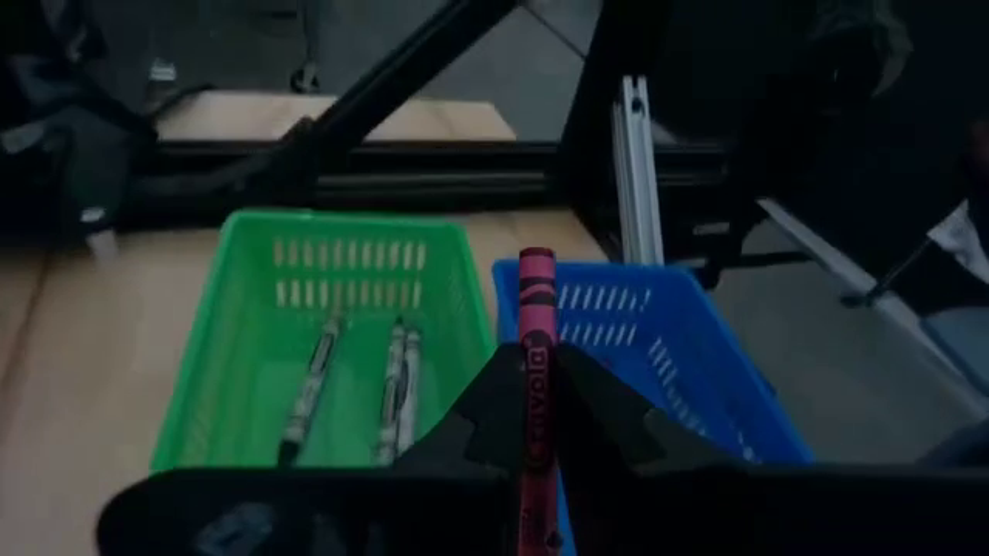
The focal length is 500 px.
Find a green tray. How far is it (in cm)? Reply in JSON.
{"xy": [234, 355], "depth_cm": 20.8}
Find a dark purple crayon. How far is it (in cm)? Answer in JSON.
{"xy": [536, 315], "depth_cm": 9.9}
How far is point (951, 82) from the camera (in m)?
1.584
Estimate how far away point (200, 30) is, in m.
2.160
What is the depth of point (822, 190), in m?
2.009
